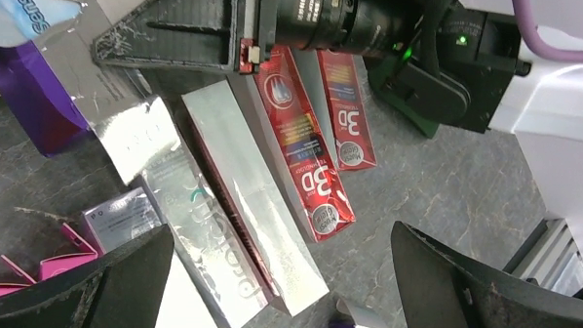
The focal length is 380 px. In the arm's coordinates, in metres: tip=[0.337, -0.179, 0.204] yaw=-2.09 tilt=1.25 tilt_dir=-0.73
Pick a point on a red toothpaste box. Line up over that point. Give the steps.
Red toothpaste box: pixel (291, 118)
Spot straight below the gripper: (157, 272)
Error right in the picture ≈ 0.103 m
Error up in the picture ≈ 0.145 m
Picture right, in the arm's axes = (cos(yaw), sin(yaw)) = (cos(-2.09), sin(-2.09)) = (-0.496, -0.868)
Picture up, in the arm's axes = (-sin(yaw), cos(yaw)) = (0.868, -0.496)
Move = error right × picture right + error up × picture up = 0.103 × (-0.496, -0.868) + 0.145 × (0.868, -0.496) = (0.075, -0.161) m
Target = tip + move = (0.337, -0.179) + (0.075, -0.161) = (0.412, -0.340) m
Distance to move = √(0.075² + (-0.161)²) = 0.178 m
Already lined up (within 0.02 m)? 0.178 ≥ 0.02, so no
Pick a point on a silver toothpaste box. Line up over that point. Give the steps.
Silver toothpaste box: pixel (252, 193)
Spot straight below the gripper: (157, 272)
Error right in the picture ≈ 0.055 m
Error up in the picture ≈ 0.059 m
Picture right, in the arm's axes = (cos(yaw), sin(yaw)) = (cos(-2.09), sin(-2.09)) = (-0.496, -0.868)
Picture up, in the arm's axes = (-sin(yaw), cos(yaw)) = (0.868, -0.496)
Move = error right × picture right + error up × picture up = 0.055 × (-0.496, -0.868) + 0.059 × (0.868, -0.496) = (0.024, -0.077) m
Target = tip + move = (0.337, -0.179) + (0.024, -0.077) = (0.361, -0.256) m
Distance to move = √(0.024² + (-0.077)²) = 0.081 m
Already lined up (within 0.02 m)? 0.081 ≥ 0.02, so no
